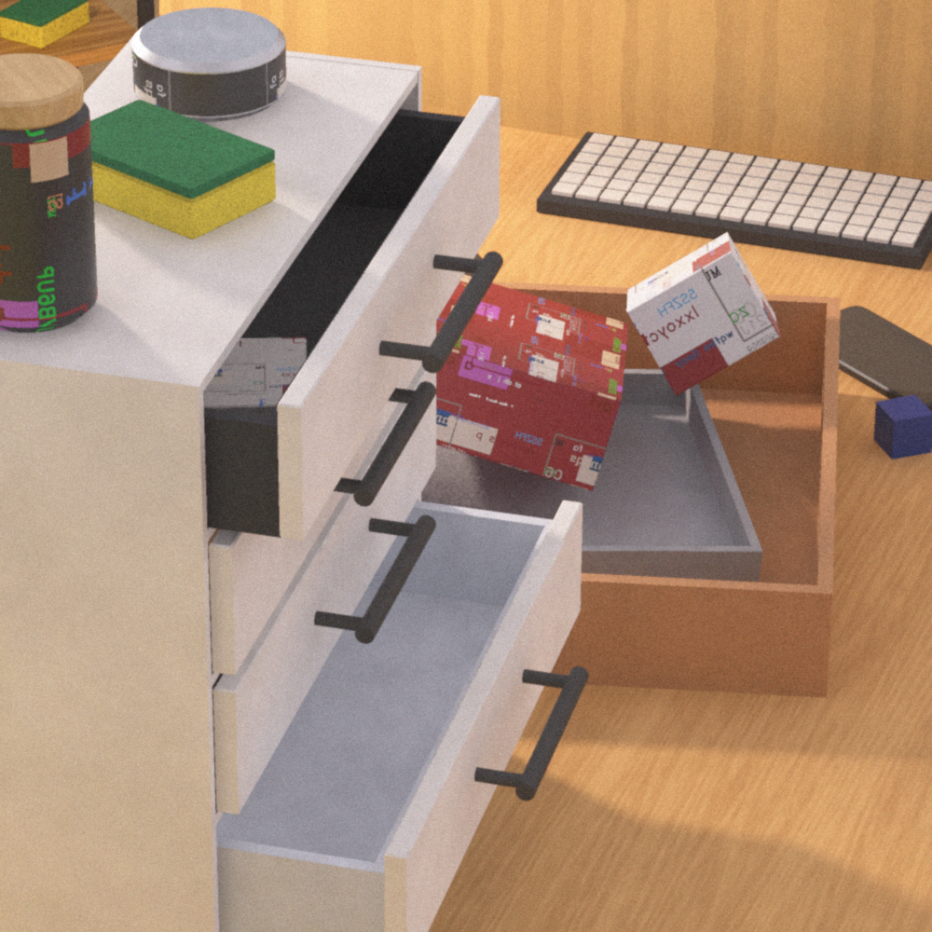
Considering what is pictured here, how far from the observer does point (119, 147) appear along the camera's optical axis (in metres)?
2.12

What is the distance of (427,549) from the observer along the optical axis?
2.42 metres

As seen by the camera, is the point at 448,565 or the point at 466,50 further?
the point at 466,50

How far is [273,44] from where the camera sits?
2.23 metres

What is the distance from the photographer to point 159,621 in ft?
6.66

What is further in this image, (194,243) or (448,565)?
(448,565)

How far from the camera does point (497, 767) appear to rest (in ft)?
7.40

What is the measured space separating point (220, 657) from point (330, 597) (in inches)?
6.85

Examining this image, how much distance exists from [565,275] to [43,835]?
100.9 cm

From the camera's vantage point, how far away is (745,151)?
10.581 feet

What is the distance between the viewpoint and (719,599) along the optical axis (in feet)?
8.16

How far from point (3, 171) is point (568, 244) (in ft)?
3.77

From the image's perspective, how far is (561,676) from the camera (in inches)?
89.93

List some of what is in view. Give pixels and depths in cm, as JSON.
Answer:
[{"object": "can", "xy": [210, 63], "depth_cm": 220.8}, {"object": "sponge", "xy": [177, 170], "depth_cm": 210.1}]

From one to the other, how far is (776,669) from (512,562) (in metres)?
0.20

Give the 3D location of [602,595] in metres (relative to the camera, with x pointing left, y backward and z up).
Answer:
(-0.084, -2.493, -0.079)

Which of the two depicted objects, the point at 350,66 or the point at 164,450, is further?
the point at 350,66

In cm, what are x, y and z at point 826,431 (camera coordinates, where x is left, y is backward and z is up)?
(-23.6, -265.7, 2.3)
